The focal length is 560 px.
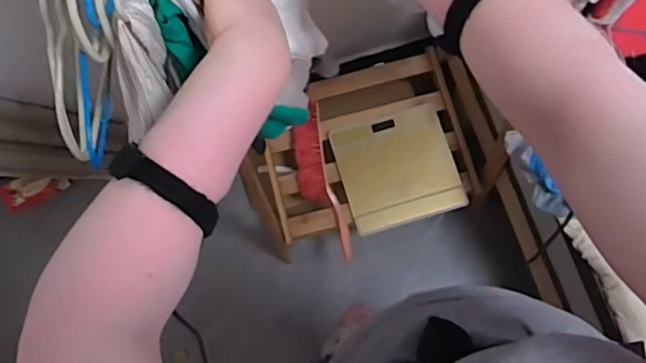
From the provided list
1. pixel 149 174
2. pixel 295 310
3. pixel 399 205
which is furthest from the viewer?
pixel 295 310

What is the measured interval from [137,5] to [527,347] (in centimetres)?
34.3

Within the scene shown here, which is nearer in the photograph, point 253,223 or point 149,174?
point 149,174

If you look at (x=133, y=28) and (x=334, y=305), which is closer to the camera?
(x=133, y=28)

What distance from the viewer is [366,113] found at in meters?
1.459

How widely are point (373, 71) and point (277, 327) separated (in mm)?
734

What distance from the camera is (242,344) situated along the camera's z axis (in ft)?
4.892

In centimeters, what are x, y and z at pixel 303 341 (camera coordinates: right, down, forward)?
(-5.4, 44.1, 154.7)

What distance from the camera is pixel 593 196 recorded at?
1.013 feet

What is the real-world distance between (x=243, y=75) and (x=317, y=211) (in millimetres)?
1034

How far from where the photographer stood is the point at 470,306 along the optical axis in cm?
50.6

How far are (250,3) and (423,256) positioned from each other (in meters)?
1.255

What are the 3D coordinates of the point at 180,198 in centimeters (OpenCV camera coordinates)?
(-9.4, 1.1, 37.2)

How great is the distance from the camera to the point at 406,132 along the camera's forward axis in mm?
1450

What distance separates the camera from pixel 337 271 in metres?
1.602

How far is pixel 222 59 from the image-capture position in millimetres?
406

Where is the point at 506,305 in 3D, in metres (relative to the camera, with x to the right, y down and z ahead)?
(0.170, 0.115, 0.520)

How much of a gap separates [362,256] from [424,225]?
19.6 cm

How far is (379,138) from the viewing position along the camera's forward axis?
1.461 metres

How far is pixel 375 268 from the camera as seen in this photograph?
1608 mm

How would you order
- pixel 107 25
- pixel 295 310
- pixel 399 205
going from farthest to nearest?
1. pixel 295 310
2. pixel 399 205
3. pixel 107 25

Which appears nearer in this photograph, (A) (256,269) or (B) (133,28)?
(B) (133,28)

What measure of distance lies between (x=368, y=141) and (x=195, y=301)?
0.601 metres
